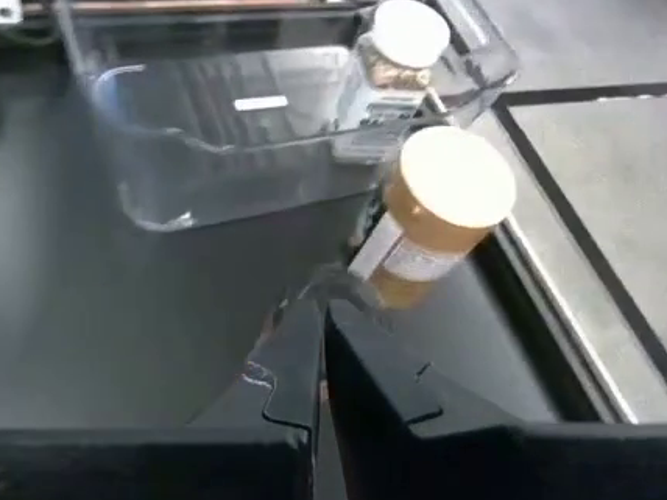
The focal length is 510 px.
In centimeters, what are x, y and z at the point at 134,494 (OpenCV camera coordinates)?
(-1.4, 1.7, 3.4)

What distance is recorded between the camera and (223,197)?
299mm

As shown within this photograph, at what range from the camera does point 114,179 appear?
31.3 centimetres

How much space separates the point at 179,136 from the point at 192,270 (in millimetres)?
104

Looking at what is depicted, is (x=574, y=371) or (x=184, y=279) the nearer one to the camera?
(x=184, y=279)

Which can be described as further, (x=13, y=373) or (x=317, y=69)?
(x=317, y=69)

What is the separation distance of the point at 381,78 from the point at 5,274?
24.4cm

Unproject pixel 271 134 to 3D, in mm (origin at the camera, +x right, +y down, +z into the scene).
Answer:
(-46, -84, 365)

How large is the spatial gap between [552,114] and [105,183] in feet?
6.453

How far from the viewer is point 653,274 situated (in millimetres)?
1685

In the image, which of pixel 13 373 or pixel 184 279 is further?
pixel 184 279

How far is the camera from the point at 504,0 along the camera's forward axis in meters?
2.295

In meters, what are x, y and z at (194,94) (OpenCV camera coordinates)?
(-0.104, -0.116, 0.364)

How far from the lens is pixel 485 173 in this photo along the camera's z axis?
0.829 feet

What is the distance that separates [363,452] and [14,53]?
393 mm

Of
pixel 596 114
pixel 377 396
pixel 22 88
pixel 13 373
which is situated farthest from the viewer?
pixel 596 114

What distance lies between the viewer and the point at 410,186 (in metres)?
0.235

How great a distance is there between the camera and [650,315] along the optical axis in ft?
5.217

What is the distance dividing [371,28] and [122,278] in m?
0.206

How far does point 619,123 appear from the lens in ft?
6.766

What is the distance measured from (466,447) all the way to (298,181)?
10.98 inches

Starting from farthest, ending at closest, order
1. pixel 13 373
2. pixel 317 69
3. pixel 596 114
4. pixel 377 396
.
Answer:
pixel 596 114 > pixel 317 69 > pixel 13 373 > pixel 377 396

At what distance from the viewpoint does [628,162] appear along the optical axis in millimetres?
1949
